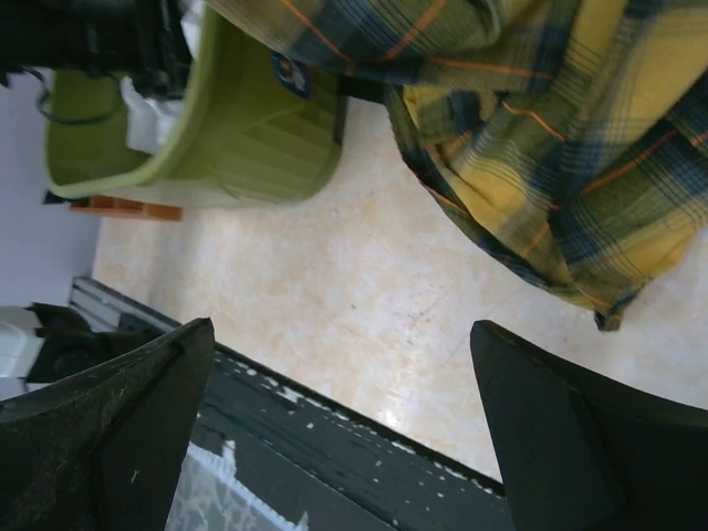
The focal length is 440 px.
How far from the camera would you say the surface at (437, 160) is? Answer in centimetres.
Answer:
It's 32.7 centimetres away.
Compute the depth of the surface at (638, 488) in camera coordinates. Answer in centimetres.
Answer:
Maybe 6.6 centimetres.
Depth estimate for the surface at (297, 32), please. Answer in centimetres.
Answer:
I'd estimate 20.2 centimetres.
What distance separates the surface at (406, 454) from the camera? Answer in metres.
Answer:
Its depth is about 0.336 metres.
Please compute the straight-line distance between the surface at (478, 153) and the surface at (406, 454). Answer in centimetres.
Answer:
Roughly 23.1 centimetres in a straight line.
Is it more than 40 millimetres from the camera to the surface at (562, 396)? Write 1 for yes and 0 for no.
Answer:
1
